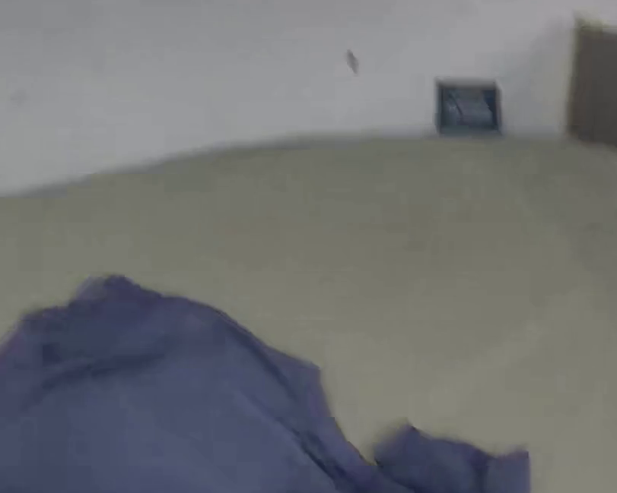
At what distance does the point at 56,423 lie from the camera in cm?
33.6

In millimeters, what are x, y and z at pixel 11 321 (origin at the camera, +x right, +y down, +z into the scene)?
(-397, 79, 488)

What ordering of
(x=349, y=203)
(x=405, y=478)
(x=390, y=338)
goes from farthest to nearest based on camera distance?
(x=349, y=203)
(x=390, y=338)
(x=405, y=478)

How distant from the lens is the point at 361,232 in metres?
0.569

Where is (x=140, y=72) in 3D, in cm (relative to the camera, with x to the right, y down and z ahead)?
(-45.6, -47.1, 106.9)

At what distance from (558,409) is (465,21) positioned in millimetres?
1019

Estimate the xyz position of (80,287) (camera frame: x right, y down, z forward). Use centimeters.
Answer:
(-30.6, 4.3, 53.3)

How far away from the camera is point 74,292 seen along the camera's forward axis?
52.4cm

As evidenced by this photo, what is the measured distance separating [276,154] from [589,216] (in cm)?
63.1

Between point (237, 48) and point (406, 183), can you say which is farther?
point (237, 48)

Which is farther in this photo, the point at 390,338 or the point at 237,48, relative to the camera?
the point at 237,48

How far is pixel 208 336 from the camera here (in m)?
0.413

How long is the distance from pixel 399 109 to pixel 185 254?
0.761 meters

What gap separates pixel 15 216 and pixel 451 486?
40.43 inches

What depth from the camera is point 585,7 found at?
2.998ft

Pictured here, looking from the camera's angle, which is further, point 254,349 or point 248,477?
point 254,349

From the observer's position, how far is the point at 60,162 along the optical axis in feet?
3.881

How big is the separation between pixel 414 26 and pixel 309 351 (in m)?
0.938

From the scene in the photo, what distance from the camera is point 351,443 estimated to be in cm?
29.8

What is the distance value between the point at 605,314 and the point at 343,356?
0.277 meters

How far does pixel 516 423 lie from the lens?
11.38 inches

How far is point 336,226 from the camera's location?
1.947 feet

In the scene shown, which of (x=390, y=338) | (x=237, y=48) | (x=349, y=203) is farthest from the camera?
(x=237, y=48)
